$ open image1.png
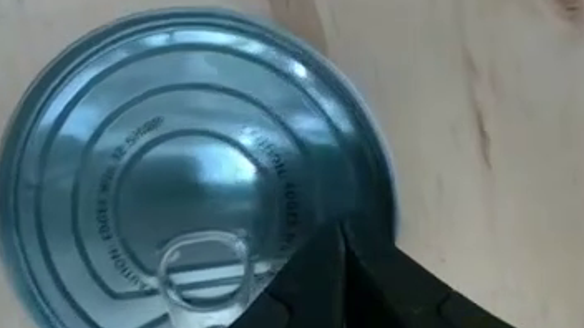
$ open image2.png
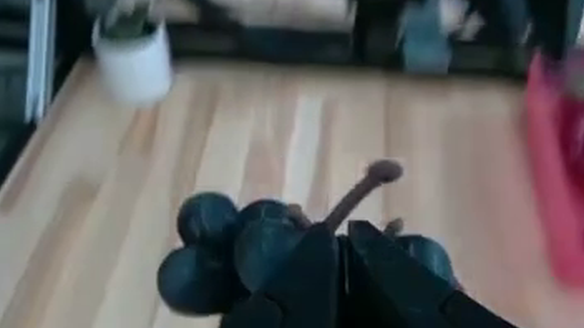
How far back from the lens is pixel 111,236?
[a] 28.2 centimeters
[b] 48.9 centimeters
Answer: b
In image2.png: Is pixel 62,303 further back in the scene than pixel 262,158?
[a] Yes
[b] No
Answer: b
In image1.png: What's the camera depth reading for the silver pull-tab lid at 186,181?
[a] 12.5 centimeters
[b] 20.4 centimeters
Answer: a
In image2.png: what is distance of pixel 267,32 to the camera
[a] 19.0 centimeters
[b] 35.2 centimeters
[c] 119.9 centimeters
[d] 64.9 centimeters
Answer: d
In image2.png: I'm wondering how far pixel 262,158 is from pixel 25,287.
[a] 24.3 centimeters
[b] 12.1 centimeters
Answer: a
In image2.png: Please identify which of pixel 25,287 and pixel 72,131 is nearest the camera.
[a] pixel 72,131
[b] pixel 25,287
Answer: b
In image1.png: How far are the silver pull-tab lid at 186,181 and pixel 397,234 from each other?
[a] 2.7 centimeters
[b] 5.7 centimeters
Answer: b
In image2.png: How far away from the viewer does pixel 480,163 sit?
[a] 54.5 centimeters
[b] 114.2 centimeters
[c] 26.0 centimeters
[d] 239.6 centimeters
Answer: a
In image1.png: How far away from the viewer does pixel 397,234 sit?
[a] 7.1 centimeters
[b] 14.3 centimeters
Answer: b
